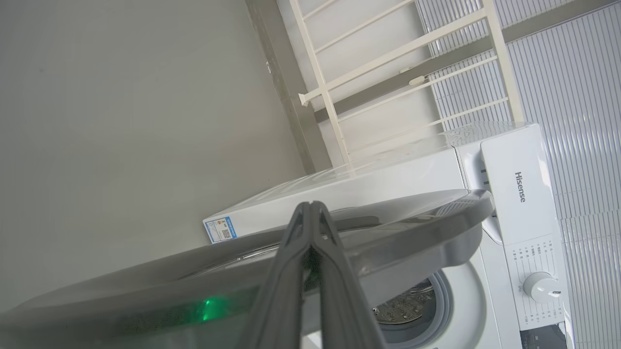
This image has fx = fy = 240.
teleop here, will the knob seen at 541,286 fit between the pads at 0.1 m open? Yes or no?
yes
